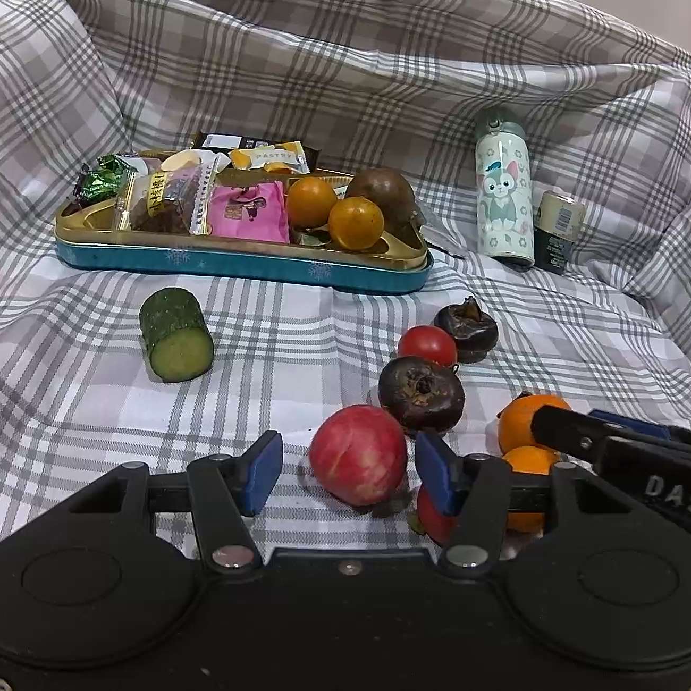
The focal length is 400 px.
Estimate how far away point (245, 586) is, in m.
0.052
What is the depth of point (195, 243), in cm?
24.8
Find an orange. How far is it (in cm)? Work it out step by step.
Position in the image: (354, 221)
Endpoints: (327, 223), (384, 223)
Apparent span = 384 - 327 = 57 px
Real span ≈ 3.9 cm
Distance = focal length · real span / apparent span = 400 · 3.9 / 57 = 27.4 cm
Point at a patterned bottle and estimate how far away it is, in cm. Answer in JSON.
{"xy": [505, 214], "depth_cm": 38.3}
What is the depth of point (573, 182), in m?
0.420
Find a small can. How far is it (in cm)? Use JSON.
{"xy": [558, 221], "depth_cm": 40.1}
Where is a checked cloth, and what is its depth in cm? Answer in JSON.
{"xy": [39, 389], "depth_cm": 15.2}
